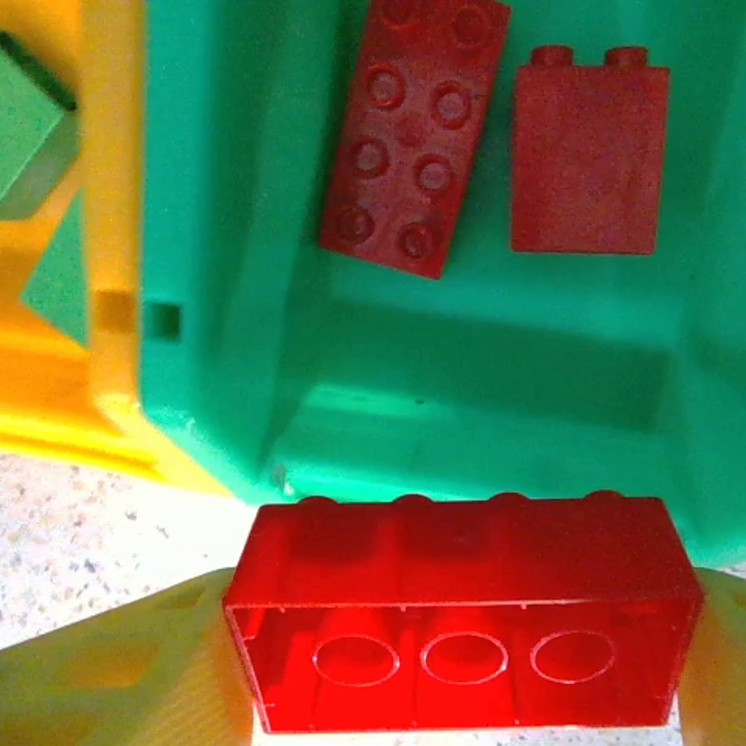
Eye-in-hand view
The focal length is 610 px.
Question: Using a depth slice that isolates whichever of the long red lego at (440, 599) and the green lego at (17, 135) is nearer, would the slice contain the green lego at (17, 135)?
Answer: No.

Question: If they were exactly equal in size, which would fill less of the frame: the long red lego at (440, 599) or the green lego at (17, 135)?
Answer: The green lego.

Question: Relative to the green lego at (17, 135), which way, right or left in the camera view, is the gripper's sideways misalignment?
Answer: Right.

